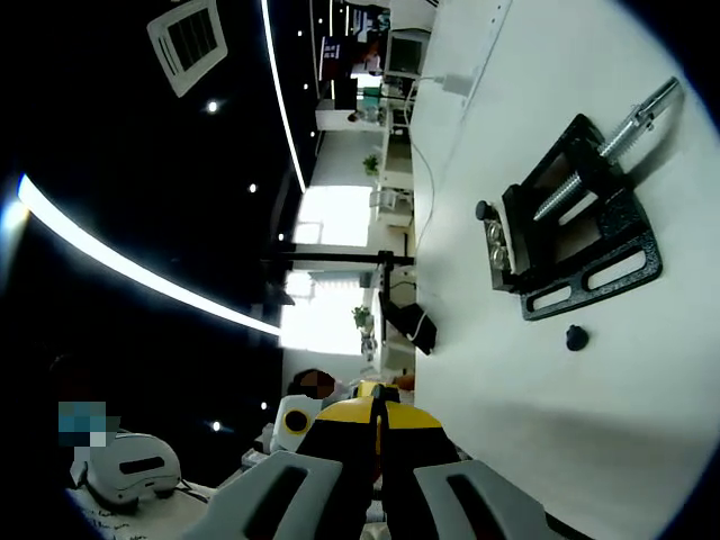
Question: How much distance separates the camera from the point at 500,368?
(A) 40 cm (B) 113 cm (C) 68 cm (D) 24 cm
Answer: (D) 24 cm

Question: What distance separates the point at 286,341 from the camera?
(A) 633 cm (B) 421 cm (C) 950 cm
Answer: (B) 421 cm

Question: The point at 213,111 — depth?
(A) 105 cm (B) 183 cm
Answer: (B) 183 cm

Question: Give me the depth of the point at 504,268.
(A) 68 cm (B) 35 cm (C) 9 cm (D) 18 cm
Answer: (D) 18 cm

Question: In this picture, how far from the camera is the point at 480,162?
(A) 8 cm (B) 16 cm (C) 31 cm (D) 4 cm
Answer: (C) 31 cm

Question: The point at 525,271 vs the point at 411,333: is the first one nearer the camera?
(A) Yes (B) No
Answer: (A) Yes

